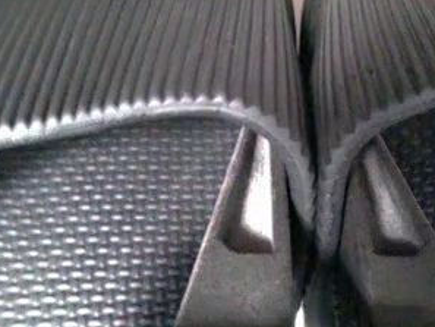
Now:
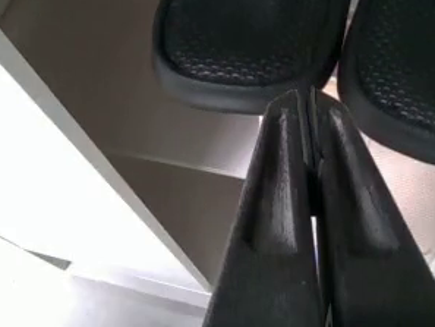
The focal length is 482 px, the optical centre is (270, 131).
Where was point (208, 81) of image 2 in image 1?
out of view
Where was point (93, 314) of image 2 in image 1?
out of view
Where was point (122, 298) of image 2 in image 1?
out of view
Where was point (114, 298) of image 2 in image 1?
out of view
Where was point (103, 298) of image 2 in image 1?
out of view
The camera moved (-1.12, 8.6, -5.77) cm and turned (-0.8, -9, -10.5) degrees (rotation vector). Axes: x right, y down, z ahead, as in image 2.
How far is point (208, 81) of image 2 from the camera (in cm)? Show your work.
Same point in image 1: out of view, so can't triangulate
Depth by eye ~ 18.7 cm
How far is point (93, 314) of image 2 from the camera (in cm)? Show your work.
Same point in image 1: out of view, so can't triangulate
Depth by eye ~ 78.0 cm
